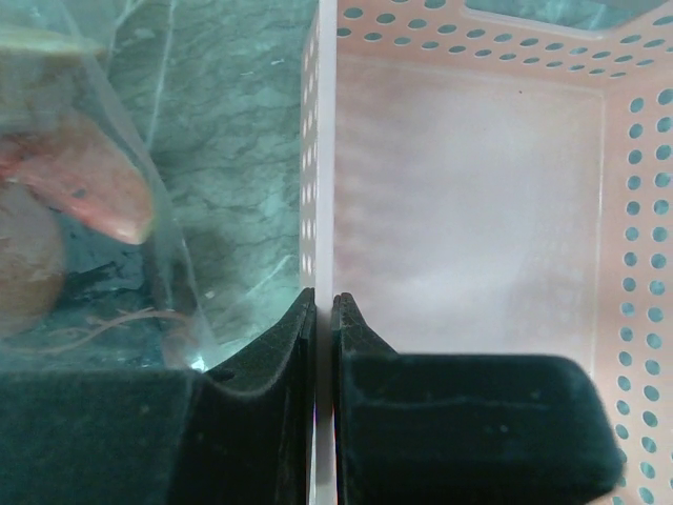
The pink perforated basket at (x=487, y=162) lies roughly 0.142 metres from the fingertips.
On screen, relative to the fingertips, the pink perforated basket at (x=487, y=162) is higher.
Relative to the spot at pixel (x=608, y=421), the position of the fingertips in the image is higher.
